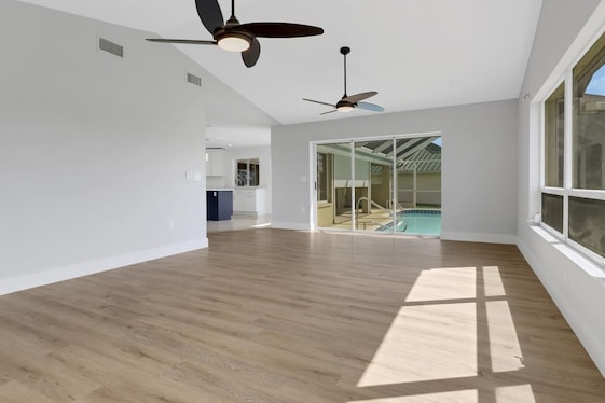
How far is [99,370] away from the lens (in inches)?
75.4

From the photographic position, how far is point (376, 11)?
4024 mm

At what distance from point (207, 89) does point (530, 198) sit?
5555 mm

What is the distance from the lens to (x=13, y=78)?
135 inches

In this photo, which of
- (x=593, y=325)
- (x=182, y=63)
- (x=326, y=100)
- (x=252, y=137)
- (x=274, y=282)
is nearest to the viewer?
(x=593, y=325)

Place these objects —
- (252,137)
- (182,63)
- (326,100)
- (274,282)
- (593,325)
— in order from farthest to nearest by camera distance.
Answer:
1. (252,137)
2. (326,100)
3. (182,63)
4. (274,282)
5. (593,325)

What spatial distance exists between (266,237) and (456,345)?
5.10 meters

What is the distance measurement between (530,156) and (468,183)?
1.88m

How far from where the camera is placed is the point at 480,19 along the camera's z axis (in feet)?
13.3

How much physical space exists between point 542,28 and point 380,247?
12.1 feet

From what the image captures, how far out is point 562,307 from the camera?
8.98ft

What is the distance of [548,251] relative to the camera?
3303mm

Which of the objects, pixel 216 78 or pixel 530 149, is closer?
pixel 530 149

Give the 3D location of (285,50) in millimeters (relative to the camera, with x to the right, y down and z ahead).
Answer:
(-271, -2333, 5026)

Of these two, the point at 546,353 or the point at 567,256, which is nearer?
the point at 546,353

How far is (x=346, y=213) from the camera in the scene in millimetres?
8051

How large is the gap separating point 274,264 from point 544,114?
4.10 meters

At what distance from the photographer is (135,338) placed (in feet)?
7.62

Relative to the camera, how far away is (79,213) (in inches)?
160

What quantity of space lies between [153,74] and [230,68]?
1.35m

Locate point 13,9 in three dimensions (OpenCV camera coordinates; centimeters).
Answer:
(-309, -206, 341)

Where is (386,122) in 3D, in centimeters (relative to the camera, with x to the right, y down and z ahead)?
(181, -172, 714)

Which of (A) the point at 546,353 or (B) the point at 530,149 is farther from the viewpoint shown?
(B) the point at 530,149
